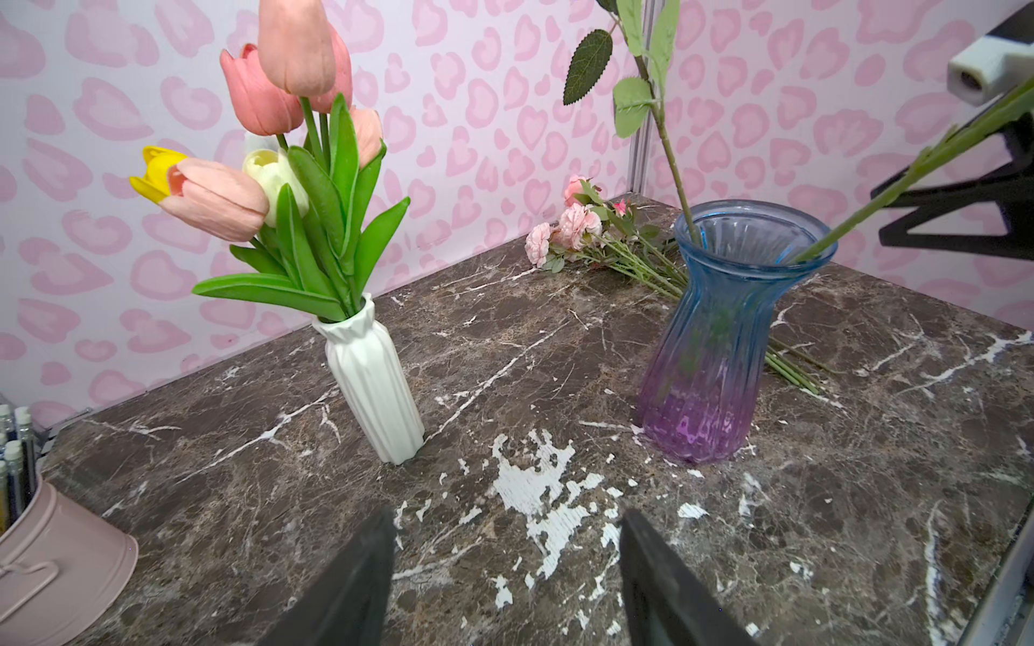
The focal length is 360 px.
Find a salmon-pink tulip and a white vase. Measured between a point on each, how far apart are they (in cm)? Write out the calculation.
Salmon-pink tulip: at (217, 200), depth: about 17.7 cm
White vase: at (364, 364), depth: about 31.2 cm
Difference across the image: about 9.3 cm
Depth difference = 31.2 - 17.7 = 13.5 cm
Straight-line distance = sqrt(difference across the image^2 + depth difference^2) = sqrt(9.3^2 + 13.5^2) = 16.4 cm
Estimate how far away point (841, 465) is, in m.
0.350
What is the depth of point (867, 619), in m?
0.265
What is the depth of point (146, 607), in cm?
32.0
